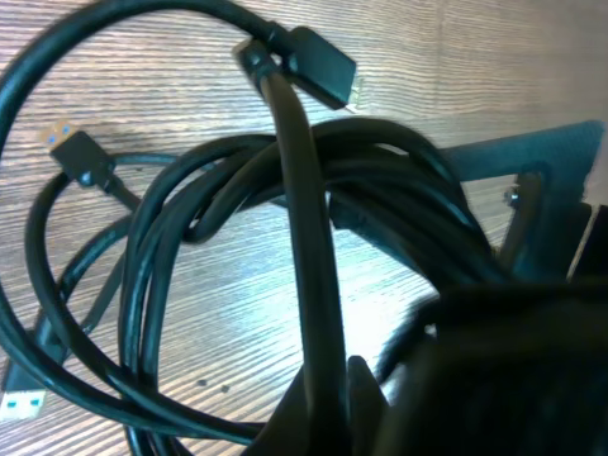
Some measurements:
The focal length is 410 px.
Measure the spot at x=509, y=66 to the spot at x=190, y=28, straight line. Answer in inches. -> About 12.0 inches apart.
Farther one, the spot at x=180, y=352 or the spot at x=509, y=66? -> It would be the spot at x=509, y=66.
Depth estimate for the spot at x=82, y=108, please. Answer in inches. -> Its depth is about 7.4 inches.
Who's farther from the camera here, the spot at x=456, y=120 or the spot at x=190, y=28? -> Farther: the spot at x=456, y=120
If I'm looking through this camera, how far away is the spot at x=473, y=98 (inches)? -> I'd say 13.7 inches.
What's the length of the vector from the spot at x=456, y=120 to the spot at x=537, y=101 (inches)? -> roughly 5.7 inches
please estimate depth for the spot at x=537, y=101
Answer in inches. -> Around 16.3 inches.
